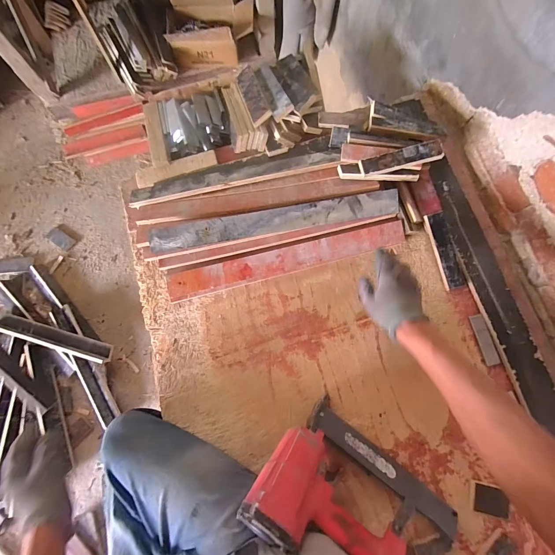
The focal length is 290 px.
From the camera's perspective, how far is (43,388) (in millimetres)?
1212

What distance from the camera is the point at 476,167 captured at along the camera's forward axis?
698 mm

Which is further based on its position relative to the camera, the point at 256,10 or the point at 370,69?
the point at 256,10

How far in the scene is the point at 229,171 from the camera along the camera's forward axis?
25.94 inches

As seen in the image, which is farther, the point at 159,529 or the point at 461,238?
the point at 461,238

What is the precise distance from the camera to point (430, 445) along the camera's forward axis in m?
0.565

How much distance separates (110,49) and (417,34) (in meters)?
1.382

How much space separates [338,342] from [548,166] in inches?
20.47

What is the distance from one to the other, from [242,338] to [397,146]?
1.686ft

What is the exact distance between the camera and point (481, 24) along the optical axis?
1.857ft

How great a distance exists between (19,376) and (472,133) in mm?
1730

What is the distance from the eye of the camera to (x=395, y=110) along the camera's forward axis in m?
0.678

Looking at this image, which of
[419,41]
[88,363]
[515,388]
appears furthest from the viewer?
[88,363]

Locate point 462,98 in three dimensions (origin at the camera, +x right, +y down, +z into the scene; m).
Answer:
(0.433, -0.417, 0.678)

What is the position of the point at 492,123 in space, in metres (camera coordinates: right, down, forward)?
(0.464, -0.332, 0.625)

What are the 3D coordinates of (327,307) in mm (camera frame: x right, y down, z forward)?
(106, 64, 621)

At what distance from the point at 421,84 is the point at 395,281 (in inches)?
24.96

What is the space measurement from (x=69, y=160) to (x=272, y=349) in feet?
5.121

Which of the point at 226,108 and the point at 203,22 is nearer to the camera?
the point at 226,108

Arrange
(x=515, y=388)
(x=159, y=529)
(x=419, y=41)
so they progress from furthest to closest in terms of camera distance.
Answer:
1. (x=419, y=41)
2. (x=515, y=388)
3. (x=159, y=529)

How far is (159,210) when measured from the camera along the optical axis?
2.021 ft

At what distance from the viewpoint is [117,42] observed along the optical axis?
4.540ft

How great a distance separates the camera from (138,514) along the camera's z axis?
0.492 m
